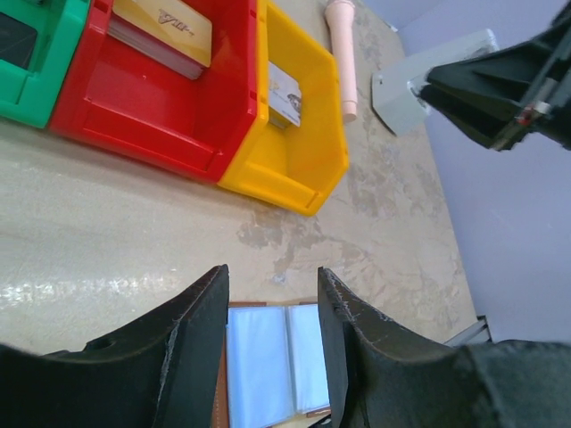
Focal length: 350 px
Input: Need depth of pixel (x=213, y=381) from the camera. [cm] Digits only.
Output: 11.6
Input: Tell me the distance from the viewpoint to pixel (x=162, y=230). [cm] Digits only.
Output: 27.0
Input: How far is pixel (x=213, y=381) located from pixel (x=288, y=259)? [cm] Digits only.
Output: 24.8
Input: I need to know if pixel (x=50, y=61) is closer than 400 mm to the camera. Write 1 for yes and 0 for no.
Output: 1
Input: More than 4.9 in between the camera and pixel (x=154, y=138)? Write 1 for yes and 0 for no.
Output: 1
